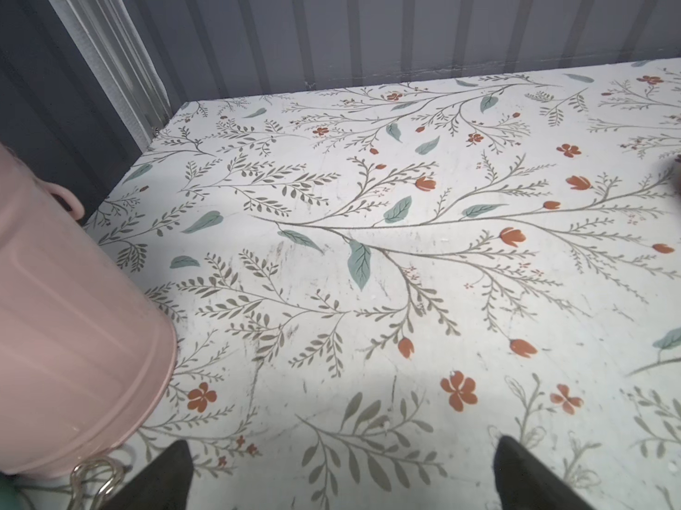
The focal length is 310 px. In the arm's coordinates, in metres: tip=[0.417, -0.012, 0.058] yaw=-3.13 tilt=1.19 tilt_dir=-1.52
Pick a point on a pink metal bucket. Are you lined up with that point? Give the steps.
Pink metal bucket: pixel (17, 311)
Where the gripper would land if lowered vertically: (352, 483)
Offset right in the image ≈ -0.112 m
Offset up in the image ≈ 0.039 m
Image right, in the arm's axes = (cos(yaw), sin(yaw)) = (cos(-3.13), sin(-3.13)) = (-1.000, -0.012)
Image up, in the arm's axes = (-sin(yaw), cos(yaw)) = (0.012, -1.000)
Move = offset right * image right + offset up * image up = -0.112 * (-1.000, -0.012) + 0.039 * (0.012, -1.000) = (0.112, -0.038) m
Target = tip + move = (0.417, -0.012) + (0.112, -0.038) = (0.529, -0.050) m
Length of the move = sqrt(0.112^2 + (-0.038)^2) = 0.118 m
Lined up (within 0.02 m)? 0.118 >= 0.02, so no
